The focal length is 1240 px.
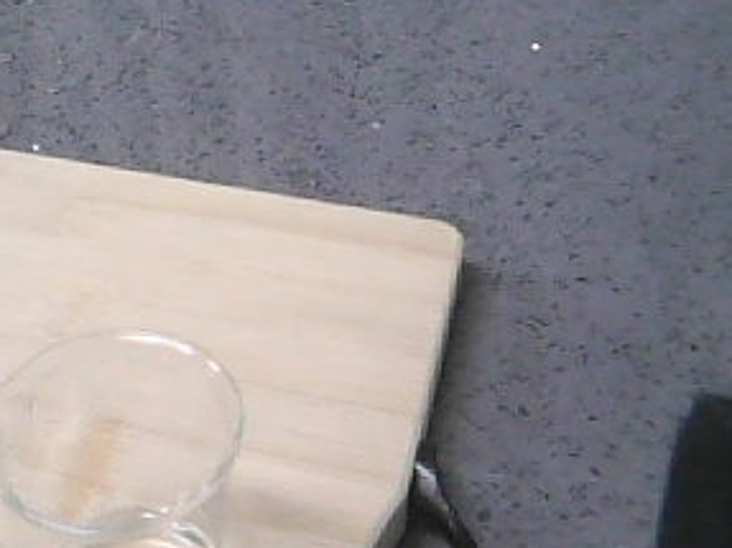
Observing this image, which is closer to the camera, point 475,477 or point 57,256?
point 475,477

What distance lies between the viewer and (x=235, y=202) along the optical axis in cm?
37.4

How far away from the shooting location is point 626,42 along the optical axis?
48.4 centimetres

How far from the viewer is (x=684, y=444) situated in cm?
11.6

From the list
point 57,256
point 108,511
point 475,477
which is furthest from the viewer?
point 57,256

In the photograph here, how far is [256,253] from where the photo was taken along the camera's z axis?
358 mm

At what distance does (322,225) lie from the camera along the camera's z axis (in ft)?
1.204

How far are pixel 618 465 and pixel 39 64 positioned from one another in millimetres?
260

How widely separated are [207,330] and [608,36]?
0.231 m

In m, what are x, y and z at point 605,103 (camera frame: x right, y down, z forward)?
(0.085, -0.061, 0.452)

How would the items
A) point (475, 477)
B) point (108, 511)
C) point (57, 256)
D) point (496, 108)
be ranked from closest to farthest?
1. point (108, 511)
2. point (475, 477)
3. point (57, 256)
4. point (496, 108)

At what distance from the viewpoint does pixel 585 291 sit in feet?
1.238

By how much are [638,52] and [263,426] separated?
9.66 inches

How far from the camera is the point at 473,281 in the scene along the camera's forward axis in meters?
0.379

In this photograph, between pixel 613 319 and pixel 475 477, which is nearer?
pixel 475 477

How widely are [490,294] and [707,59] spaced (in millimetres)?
161

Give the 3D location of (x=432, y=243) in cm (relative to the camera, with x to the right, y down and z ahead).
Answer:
(1.9, -0.9, 36.3)

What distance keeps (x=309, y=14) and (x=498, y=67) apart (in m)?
0.081

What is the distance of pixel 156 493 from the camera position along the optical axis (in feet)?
0.960

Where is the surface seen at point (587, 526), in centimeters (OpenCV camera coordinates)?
(5.3, 6.0, 31.5)

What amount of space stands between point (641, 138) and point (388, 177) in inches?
3.54

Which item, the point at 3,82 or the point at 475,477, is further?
the point at 3,82

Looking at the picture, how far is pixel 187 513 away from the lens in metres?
0.265
